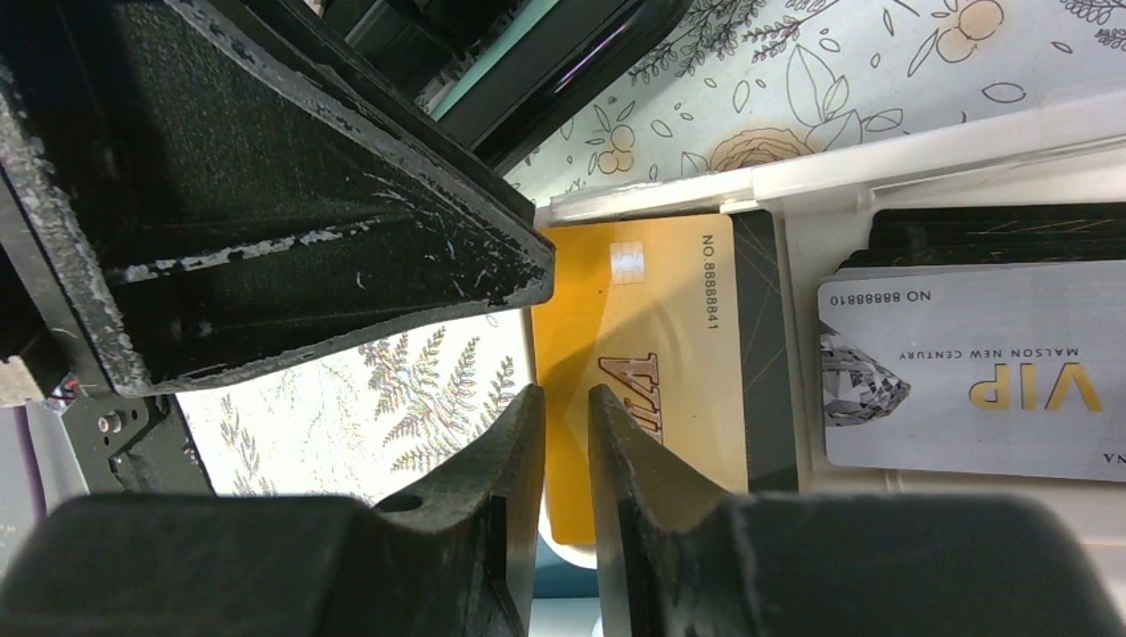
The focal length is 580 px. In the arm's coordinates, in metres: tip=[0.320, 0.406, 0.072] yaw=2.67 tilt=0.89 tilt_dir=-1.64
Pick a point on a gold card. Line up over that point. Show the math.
Gold card: pixel (635, 325)
Where the gripper would land: (570, 393)
Error right in the image: about 0.016 m
Error up in the image: about 0.018 m
Image right, in the arm's axes = (cos(yaw), sin(yaw)) = (cos(2.67), sin(2.67)) = (-0.891, 0.454)
Image up, in the arm's axes = (-sin(yaw), cos(yaw)) = (-0.454, -0.891)
Move = error right * image right + error up * image up = 0.016 * (-0.891, 0.454) + 0.018 * (-0.454, -0.891) = (-0.022, -0.009) m
Target = tip + move = (0.320, 0.406) + (-0.022, -0.009) = (0.298, 0.397) m
Distance to move = sqrt((-0.022)^2 + (-0.009)^2) = 0.024 m
Lined up to begin with (within 0.02 m)? 0.024 >= 0.02, so no
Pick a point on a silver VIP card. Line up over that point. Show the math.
Silver VIP card: pixel (975, 354)
Where the gripper would land: (570, 393)
Error right in the image: about 0.096 m
Error up in the image: about 0.010 m
Image right, in the arm's axes = (cos(yaw), sin(yaw)) = (cos(2.67), sin(2.67)) = (-0.891, 0.454)
Image up, in the arm's axes = (-sin(yaw), cos(yaw)) = (-0.454, -0.891)
Move = error right * image right + error up * image up = 0.096 * (-0.891, 0.454) + 0.010 * (-0.454, -0.891) = (-0.090, 0.035) m
Target = tip + move = (0.320, 0.406) + (-0.090, 0.035) = (0.230, 0.441) m
Distance to move = sqrt((-0.090)^2 + 0.035^2) = 0.097 m
Lined up to begin with (within 0.02 m)? 0.097 >= 0.02, so no
